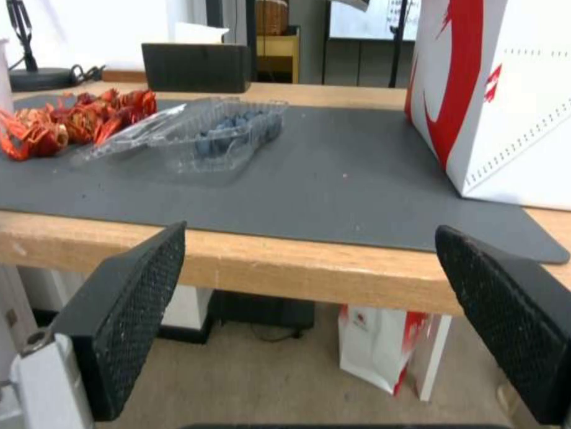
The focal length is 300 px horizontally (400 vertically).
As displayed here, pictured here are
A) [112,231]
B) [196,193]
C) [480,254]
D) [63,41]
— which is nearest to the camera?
[480,254]

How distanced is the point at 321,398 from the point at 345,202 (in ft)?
2.937

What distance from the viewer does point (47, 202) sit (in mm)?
266

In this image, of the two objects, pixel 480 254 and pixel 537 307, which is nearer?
pixel 537 307

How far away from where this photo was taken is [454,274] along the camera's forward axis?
0.108 meters

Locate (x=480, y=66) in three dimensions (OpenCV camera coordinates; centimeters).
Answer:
(16.7, -9.5, 25.8)

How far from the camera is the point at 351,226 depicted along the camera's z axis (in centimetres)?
24.1

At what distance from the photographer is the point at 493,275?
0.088m

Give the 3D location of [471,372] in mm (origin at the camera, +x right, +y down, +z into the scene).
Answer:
(690, 440, 1108)

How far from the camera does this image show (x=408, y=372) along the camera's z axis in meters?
1.084

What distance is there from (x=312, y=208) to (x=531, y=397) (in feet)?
0.644

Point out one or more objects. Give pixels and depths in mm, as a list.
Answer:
- crayfish [111, 124]: 385 mm

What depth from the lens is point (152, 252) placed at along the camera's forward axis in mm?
93

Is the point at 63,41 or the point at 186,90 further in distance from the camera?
the point at 63,41

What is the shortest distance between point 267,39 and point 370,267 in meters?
2.126

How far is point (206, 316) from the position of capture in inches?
47.61

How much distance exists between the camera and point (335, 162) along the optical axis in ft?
1.150

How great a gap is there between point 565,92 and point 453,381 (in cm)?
105.7
